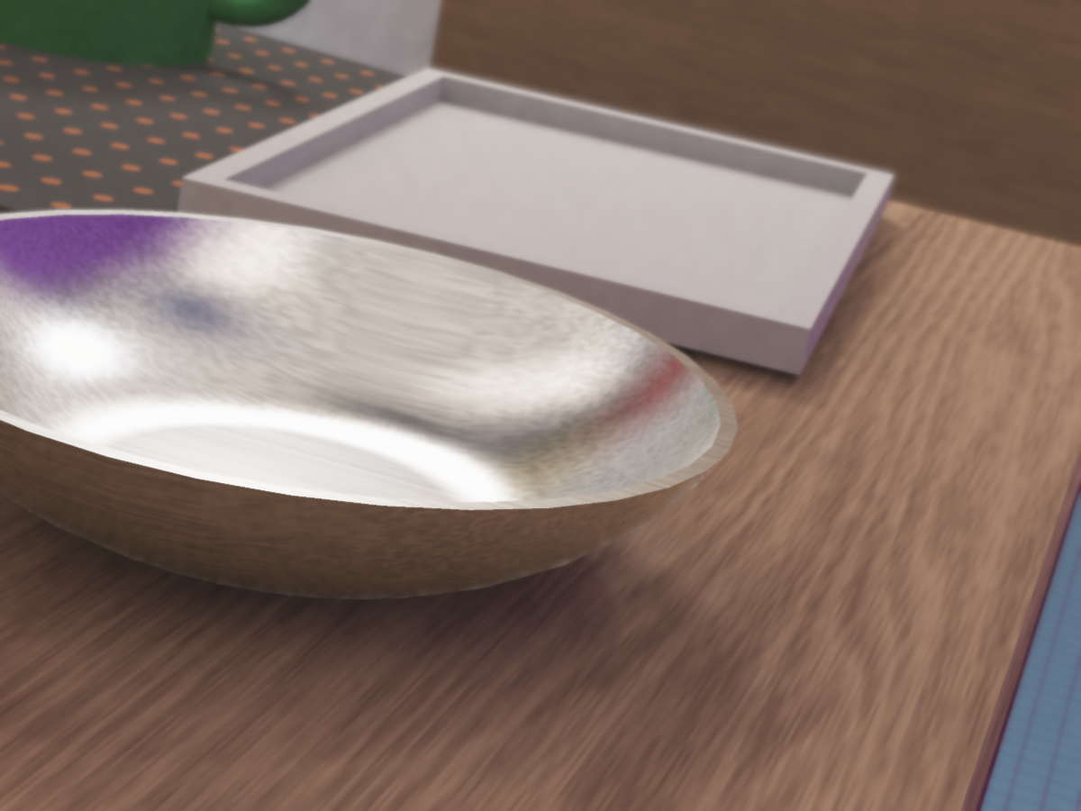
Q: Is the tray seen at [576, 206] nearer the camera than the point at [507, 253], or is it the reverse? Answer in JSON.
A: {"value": "point at [507, 253]"}
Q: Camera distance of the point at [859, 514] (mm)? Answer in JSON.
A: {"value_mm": 478}
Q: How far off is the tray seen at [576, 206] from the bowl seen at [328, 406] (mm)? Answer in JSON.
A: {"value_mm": 222}
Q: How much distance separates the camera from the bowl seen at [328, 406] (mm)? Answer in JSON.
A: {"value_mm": 461}
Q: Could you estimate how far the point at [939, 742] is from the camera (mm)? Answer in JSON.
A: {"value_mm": 378}
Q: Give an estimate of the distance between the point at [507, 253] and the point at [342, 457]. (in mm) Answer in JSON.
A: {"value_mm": 139}
